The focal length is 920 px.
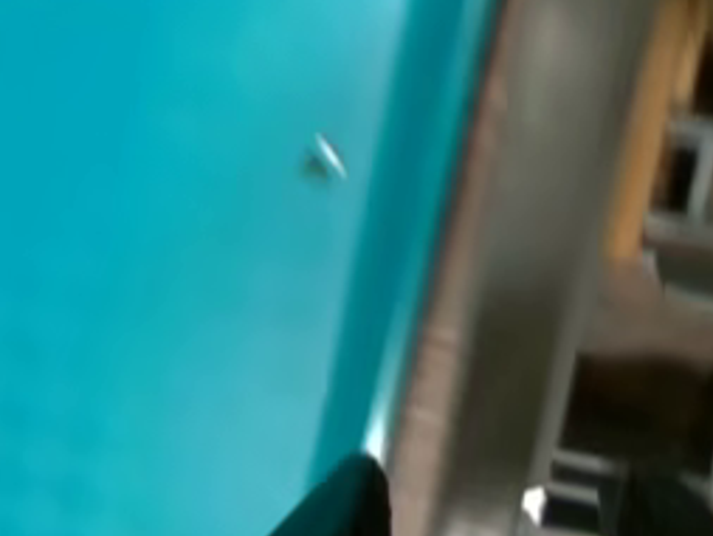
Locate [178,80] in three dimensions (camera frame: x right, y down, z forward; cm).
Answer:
(-3.6, -4.0, 19.7)

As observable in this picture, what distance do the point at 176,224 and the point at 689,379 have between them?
115mm

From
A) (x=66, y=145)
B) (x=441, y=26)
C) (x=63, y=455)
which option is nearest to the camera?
(x=441, y=26)

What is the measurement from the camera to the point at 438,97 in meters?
0.183

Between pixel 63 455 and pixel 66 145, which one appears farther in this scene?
pixel 63 455

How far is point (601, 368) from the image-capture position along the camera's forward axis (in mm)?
187

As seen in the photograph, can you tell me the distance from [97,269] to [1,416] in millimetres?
47

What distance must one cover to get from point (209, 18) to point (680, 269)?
10.8 centimetres

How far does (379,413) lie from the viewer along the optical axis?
210 millimetres

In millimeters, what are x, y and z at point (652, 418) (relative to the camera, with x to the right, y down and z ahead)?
(63, 32, 189)

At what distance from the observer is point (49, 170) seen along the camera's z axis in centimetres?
21.2

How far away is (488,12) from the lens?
17.1 cm

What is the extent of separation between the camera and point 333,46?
0.186 metres

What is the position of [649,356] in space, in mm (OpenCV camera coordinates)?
(60, 18, 183)

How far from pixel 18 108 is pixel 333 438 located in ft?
0.329

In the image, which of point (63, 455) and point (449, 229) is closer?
point (449, 229)

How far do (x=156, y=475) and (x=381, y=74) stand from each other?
111 mm

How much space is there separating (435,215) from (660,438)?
67mm

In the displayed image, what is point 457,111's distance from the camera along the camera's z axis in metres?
0.179

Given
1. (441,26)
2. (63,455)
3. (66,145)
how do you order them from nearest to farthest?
(441,26)
(66,145)
(63,455)

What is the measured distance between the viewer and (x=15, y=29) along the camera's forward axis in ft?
0.668

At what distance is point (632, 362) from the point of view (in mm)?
185
